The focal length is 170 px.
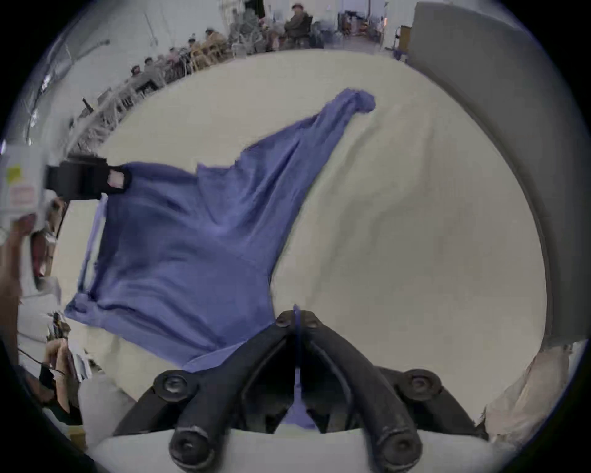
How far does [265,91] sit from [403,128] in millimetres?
351

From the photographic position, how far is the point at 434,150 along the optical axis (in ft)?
0.774

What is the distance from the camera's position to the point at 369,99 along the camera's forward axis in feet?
1.009

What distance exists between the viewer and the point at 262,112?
30.0 cm

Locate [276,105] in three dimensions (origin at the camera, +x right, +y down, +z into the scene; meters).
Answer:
(-0.040, -0.285, 0.308)

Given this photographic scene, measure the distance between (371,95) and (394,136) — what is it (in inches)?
6.85

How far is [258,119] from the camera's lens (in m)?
0.290

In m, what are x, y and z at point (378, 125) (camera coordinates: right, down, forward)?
(0.161, -0.217, 0.272)

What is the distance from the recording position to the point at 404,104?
0.990ft

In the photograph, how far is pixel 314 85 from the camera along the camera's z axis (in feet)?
1.144

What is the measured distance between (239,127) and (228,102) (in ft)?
0.541

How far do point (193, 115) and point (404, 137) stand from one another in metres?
0.512

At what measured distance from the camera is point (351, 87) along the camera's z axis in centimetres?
33.9

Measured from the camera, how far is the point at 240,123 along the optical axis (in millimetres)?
291

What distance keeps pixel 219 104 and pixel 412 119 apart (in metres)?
0.481

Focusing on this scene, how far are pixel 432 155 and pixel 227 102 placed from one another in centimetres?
49.0

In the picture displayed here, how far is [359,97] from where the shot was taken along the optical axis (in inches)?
12.05

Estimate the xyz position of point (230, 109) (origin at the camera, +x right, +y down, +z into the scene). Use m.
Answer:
(-0.153, -0.300, 0.325)
